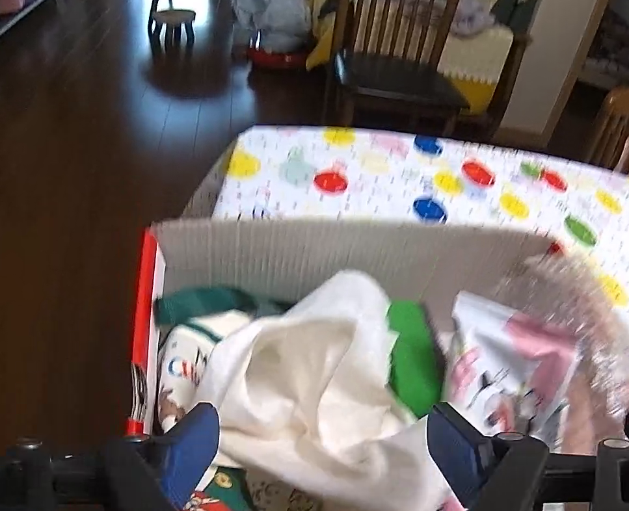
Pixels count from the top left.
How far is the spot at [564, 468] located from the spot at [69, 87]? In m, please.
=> 2.53
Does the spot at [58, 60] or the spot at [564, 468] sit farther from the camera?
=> spot at [58, 60]
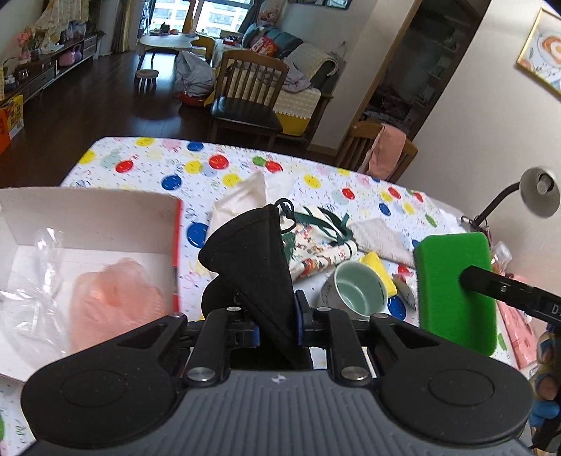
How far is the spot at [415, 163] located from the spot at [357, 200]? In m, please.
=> 0.82
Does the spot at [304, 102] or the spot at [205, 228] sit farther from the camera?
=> spot at [304, 102]
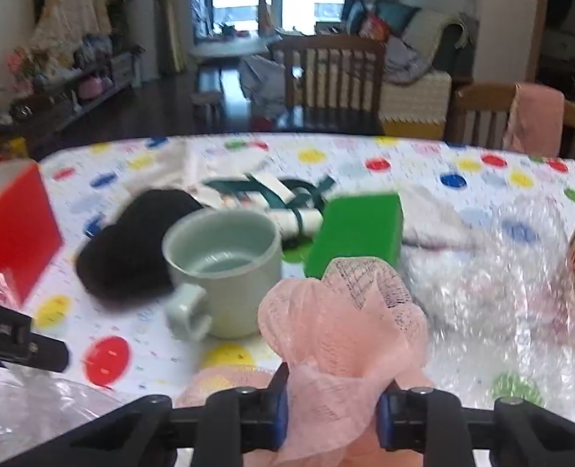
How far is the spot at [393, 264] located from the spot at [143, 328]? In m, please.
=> 0.21
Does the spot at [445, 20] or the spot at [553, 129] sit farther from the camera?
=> spot at [445, 20]
